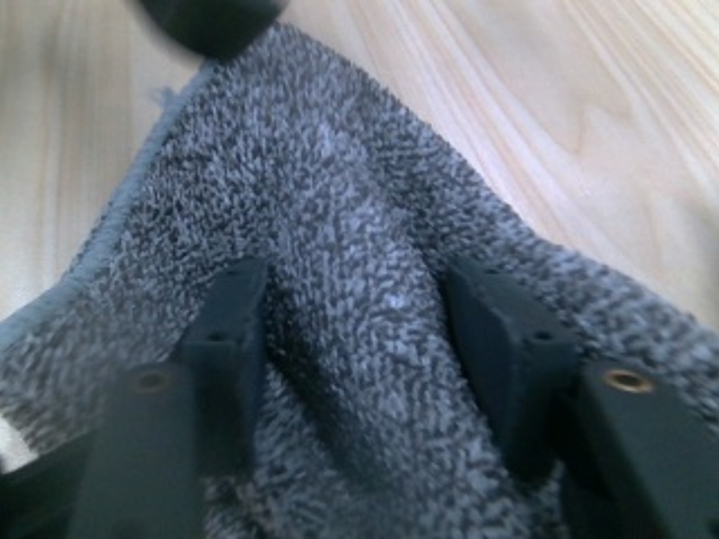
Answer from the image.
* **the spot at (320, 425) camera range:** 87 millimetres
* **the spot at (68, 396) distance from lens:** 84 millimetres
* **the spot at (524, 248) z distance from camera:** 103 millimetres
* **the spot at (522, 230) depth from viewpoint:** 105 millimetres
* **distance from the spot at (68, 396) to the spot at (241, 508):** 38 millimetres
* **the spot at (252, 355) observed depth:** 78 millimetres
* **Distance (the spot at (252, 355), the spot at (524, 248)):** 59 millimetres
